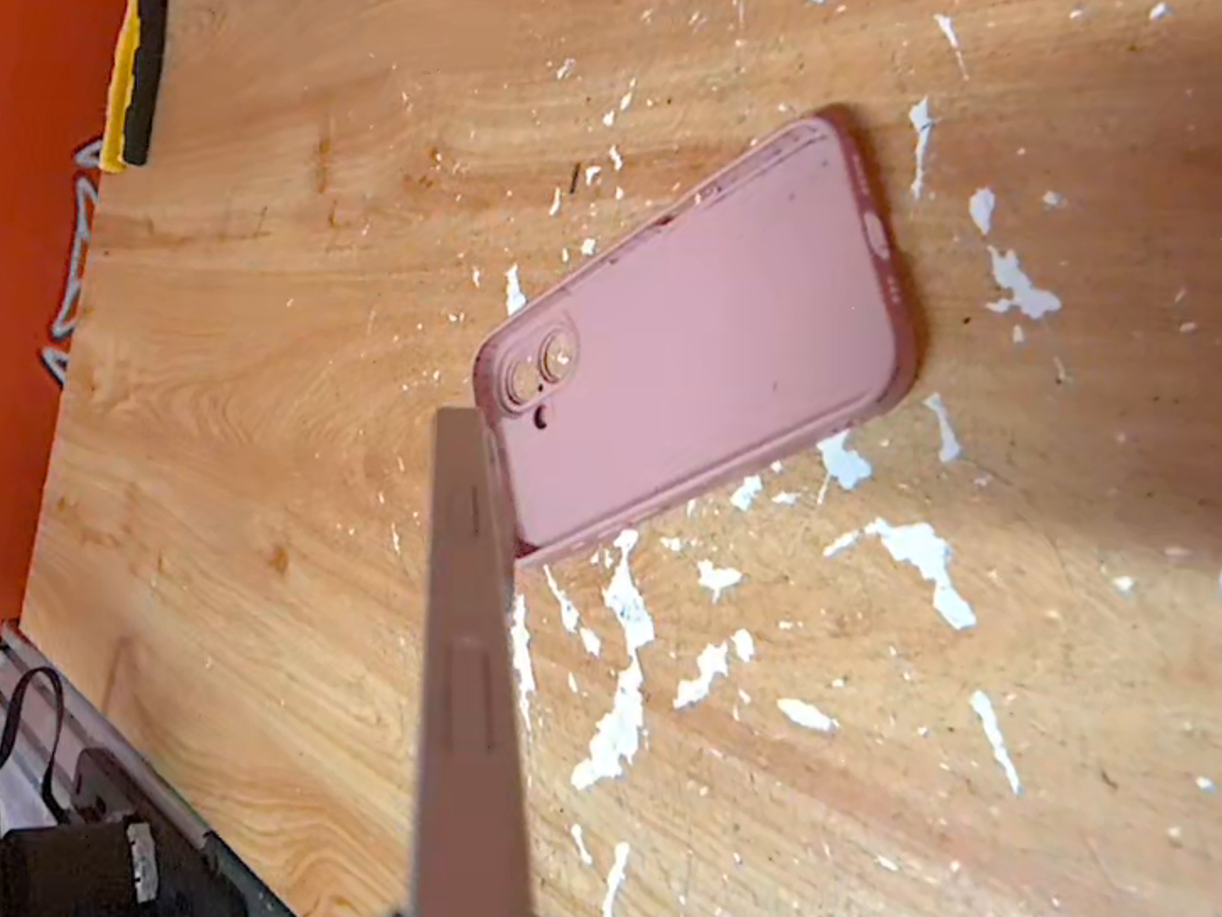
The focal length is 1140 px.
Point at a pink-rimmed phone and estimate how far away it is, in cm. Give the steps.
Location: (723, 341)
Endpoints: (635, 233), (743, 472)
Span in pixels = sqrt((743 - 635)**2 + (472 - 233)**2) = 262 px
True span ~ 7.8 cm
Depth = focal length * true span / span in pixels = 1140 * 7.8 / 262 = 33.9 cm
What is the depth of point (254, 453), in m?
0.530
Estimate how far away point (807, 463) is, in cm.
28.3
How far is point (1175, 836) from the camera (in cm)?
20.7
